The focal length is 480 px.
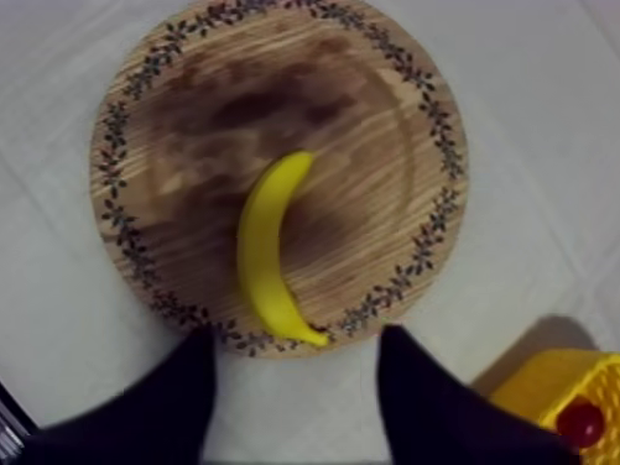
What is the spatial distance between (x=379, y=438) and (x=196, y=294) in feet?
0.661

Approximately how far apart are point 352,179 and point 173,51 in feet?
0.578

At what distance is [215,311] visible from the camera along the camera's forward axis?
0.360 metres

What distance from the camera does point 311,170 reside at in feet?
1.227

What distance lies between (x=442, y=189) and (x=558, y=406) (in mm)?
195

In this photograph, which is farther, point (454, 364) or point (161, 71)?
point (454, 364)

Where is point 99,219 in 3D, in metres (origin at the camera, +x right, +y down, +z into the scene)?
(-0.162, -0.010, 0.346)

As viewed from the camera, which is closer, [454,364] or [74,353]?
[74,353]

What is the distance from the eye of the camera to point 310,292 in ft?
1.222

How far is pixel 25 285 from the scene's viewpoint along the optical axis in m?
0.347

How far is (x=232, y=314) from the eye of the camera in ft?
1.187

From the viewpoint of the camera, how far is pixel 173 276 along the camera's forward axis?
1.169 ft

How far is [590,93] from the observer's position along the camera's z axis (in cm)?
41.0

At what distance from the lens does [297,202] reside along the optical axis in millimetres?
374

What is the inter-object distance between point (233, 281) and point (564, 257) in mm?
305

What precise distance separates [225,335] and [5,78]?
0.290 metres

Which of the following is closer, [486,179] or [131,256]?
[131,256]

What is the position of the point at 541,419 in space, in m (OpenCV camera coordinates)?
(0.166, 0.135, 0.298)

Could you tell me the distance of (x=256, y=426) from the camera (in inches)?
14.82

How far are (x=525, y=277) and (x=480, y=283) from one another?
0.048m

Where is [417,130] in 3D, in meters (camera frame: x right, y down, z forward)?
(0.087, -0.083, 0.379)
